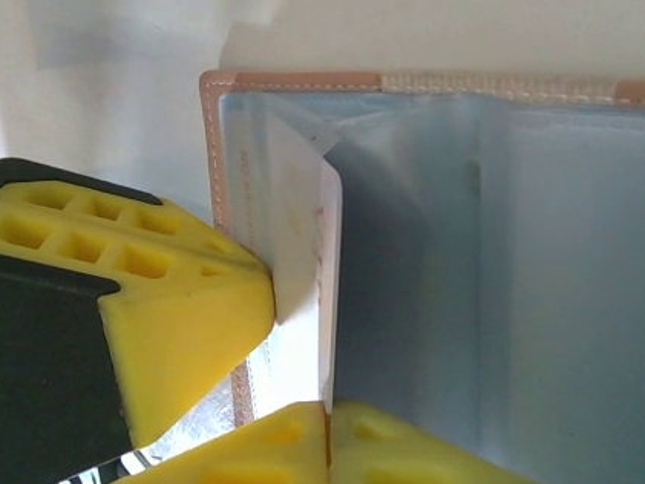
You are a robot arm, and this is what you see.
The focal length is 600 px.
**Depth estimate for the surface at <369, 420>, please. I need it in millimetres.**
84

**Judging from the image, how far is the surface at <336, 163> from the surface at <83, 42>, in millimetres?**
127

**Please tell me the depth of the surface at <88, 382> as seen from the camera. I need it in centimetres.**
11.2

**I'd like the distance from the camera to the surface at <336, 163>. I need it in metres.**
0.117

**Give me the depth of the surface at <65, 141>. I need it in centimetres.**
24.2

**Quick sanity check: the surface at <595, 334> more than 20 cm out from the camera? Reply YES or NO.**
NO

